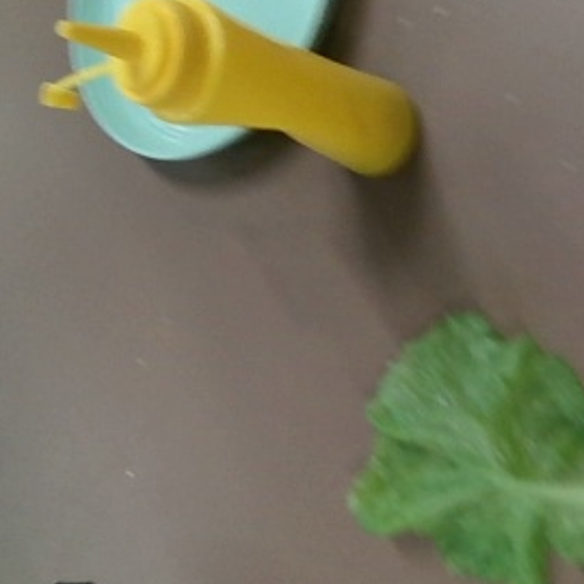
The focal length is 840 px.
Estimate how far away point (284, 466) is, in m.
0.44
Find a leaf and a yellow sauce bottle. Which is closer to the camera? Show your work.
Leaf: pixel (489, 461), depth ≈ 35.2 cm
Yellow sauce bottle: pixel (187, 59), depth ≈ 28.7 cm
Comparison: 28.7 < 35.2
Closer: yellow sauce bottle
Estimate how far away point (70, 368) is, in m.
0.53
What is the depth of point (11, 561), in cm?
55.8
